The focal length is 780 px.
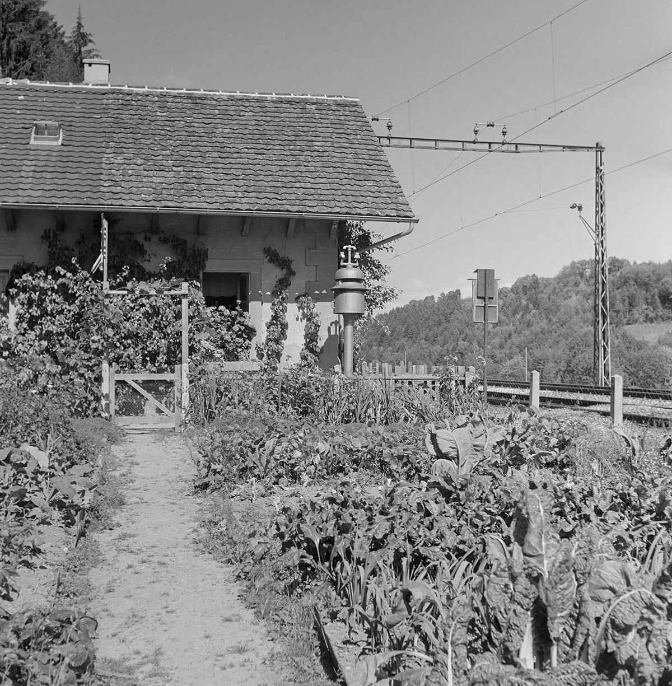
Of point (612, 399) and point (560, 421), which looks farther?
point (612, 399)

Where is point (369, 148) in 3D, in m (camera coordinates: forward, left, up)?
(16.06, -0.70, 4.01)

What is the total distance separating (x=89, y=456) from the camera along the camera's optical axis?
8320mm

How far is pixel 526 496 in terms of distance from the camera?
10.6ft

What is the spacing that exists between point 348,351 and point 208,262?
3.06 meters

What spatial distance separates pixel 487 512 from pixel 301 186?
34.4 feet

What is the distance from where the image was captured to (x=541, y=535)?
305 cm

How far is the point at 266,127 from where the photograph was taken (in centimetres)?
1630

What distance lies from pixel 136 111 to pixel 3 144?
2.91 m

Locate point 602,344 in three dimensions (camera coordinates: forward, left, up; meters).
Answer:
(25.19, -8.59, -0.04)

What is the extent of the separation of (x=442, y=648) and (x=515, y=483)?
2.25 meters

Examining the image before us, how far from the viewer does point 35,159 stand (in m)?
14.1

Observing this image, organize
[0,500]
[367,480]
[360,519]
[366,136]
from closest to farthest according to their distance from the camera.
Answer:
[360,519], [0,500], [367,480], [366,136]

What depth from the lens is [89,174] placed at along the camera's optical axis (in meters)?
14.0

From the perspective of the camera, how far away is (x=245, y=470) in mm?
7742

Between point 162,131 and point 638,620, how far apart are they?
574 inches

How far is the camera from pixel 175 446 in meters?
10.4

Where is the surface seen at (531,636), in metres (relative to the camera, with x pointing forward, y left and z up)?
(2.96, -0.74, -1.11)

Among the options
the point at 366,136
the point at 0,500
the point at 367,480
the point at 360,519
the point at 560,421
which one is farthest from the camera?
the point at 366,136

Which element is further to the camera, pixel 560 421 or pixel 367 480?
pixel 560 421

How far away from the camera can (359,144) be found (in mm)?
16172

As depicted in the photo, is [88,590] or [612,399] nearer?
[88,590]

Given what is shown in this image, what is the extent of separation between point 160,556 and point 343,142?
11995 mm
